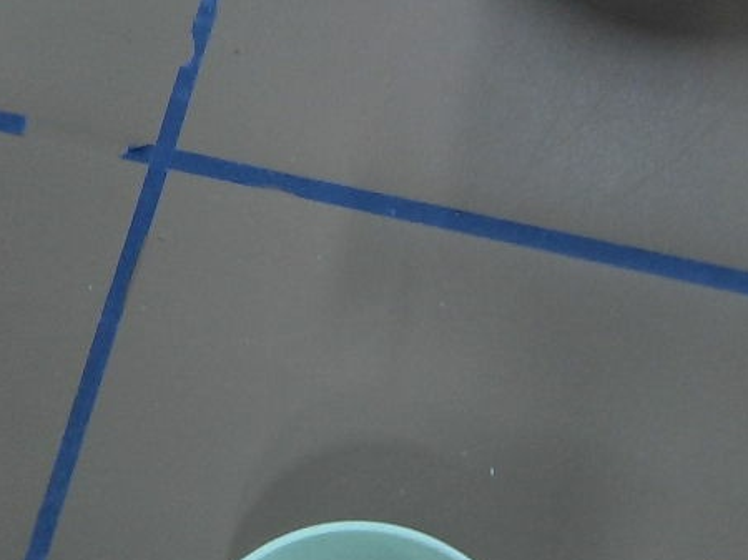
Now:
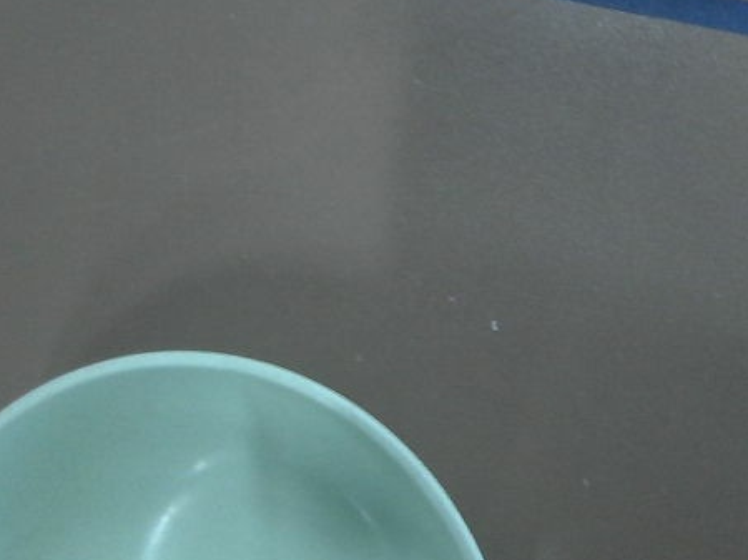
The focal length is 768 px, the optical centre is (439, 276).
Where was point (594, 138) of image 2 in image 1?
[560, 346]
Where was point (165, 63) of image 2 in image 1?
[275, 290]
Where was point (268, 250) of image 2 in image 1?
[343, 418]
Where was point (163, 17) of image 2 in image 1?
[274, 258]
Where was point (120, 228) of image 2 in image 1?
[245, 402]
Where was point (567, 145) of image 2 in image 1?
[542, 350]
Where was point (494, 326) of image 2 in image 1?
[493, 473]
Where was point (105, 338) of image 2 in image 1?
[235, 476]
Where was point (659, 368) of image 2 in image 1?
[602, 504]
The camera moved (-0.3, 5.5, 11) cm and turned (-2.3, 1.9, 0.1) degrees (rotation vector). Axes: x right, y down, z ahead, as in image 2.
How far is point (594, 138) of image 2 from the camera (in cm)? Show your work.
In image 1: (560, 346)
Lens distortion: small
With the camera's turn undone = (560, 346) rotated by (2.3, -1.9, -0.1) degrees = (534, 315)
Shift in y = 315 - 138 = 177 px
Pixels from centre = 315 - 276 = 39 px
Depth = (focal length * move down - pixels from centre * move ahead) / shift = (768 * 5.5 - 39 * 11) / 177 = (4224 - 429) / 177 = 3795 / 177 = 21.4 cm
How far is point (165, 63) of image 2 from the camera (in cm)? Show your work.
In image 1: (275, 290)
Lens distortion: small
With the camera's turn undone = (275, 290) rotated by (2.3, -1.9, -0.1) degrees = (248, 259)
Shift in y = 259 - 63 = 196 px
Pixels from centre = 259 - 276 = -17 px
Depth = (focal length * move down - pixels from centre * move ahead) / shift = (768 * 5.5 - (-17) * 11) / 196 = (4224 - (-187)) / 196 = 4411 / 196 = 22.5 cm
